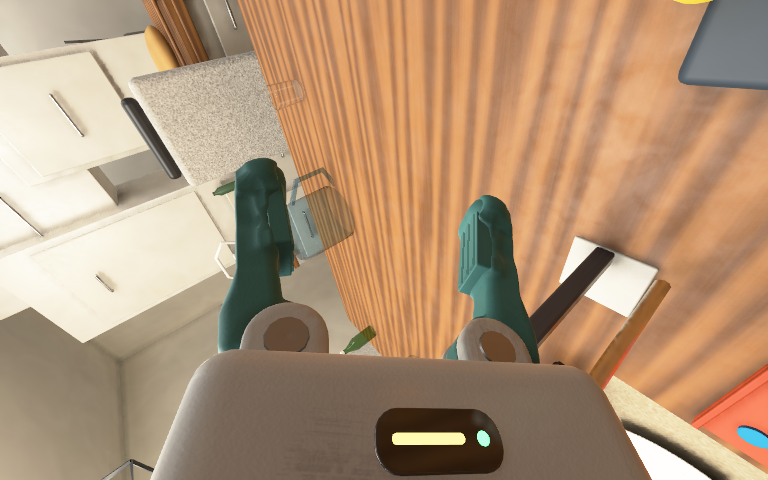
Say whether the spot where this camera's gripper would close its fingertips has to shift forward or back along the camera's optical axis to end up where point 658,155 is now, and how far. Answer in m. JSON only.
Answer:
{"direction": "forward", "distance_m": 0.194}

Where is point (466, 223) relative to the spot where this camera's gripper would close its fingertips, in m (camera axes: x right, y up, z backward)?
(0.036, -0.010, 0.000)

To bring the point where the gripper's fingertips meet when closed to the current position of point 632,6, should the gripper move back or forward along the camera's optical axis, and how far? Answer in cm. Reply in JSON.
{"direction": "forward", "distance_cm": 15.6}

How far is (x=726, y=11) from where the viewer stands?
21.5 centimetres

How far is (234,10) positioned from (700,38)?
6.303 feet

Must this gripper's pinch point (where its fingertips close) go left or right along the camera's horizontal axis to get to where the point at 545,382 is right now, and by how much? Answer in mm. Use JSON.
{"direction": "right", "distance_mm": 30}

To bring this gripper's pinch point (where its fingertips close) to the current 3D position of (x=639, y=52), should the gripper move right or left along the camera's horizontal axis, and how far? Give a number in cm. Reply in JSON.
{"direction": "right", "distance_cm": 25.2}

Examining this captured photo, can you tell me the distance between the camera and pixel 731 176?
11.08 inches

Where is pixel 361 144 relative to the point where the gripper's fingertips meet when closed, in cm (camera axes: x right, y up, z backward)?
(-5.7, 23.4, -65.5)

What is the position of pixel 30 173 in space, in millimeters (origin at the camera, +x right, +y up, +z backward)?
(-1854, 349, -1551)

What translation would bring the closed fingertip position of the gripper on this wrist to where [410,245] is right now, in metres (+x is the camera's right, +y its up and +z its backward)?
(0.077, -0.032, -0.714)

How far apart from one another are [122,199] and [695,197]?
2628 millimetres

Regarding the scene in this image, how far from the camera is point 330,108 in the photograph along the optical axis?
0.81m

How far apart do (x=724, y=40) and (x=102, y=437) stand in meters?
3.86

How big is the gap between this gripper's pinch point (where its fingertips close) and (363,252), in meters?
1.04

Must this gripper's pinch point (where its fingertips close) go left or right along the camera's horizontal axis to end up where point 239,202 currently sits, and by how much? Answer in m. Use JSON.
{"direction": "left", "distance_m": 0.043}

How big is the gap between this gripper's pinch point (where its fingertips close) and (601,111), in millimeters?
353

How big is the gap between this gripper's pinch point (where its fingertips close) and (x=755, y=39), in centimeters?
30.9

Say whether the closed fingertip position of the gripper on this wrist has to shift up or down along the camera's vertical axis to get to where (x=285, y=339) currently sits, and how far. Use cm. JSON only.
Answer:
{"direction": "down", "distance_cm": 3.8}

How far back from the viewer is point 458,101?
1.571 ft
